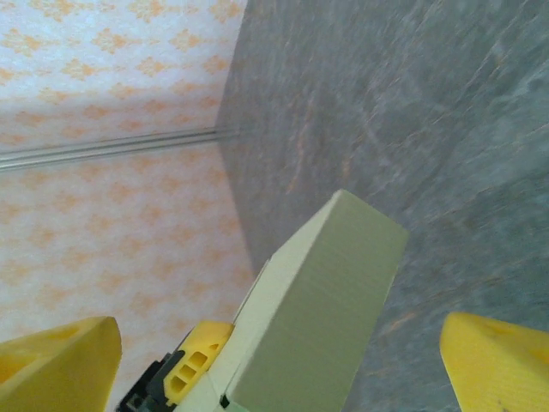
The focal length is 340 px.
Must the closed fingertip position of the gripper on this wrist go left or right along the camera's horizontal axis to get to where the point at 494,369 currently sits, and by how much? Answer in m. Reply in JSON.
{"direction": "right", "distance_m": 0.047}

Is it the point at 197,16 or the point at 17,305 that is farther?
the point at 17,305

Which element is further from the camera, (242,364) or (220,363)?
(220,363)

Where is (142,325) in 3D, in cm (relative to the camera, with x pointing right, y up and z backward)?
(-31.7, -28.7, -78.1)

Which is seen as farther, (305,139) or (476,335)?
(305,139)

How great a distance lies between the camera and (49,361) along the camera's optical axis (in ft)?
0.222

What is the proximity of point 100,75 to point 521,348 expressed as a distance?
0.726 meters

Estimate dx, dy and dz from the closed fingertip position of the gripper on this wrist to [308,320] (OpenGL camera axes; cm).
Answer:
(1.2, -1.2, -4.0)

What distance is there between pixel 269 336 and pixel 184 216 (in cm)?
79.4

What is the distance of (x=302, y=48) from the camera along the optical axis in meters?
0.418

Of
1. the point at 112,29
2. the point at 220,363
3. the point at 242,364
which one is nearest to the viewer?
the point at 242,364

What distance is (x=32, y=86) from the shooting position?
1.973ft

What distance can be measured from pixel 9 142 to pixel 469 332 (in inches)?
37.03

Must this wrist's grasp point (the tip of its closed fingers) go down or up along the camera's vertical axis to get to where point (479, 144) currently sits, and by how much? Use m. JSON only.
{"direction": "up", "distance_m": 0.075}

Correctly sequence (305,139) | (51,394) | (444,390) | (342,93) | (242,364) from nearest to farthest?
(51,394), (242,364), (444,390), (342,93), (305,139)

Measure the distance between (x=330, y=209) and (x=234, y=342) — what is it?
10.4 centimetres

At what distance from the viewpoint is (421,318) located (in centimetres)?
31.7

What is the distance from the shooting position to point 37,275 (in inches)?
29.37

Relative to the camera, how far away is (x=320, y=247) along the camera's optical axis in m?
0.145

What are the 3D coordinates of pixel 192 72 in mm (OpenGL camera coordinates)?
(-176, 269, -688)

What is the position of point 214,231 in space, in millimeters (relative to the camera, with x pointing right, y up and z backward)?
(-171, -75, -896)

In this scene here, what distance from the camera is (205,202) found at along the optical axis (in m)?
0.912

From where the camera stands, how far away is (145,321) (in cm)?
78.5

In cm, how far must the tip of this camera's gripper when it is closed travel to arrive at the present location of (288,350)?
4.0

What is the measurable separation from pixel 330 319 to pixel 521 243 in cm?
16.0

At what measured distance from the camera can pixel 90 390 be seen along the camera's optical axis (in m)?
0.081

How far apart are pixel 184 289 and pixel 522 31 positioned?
80.5cm
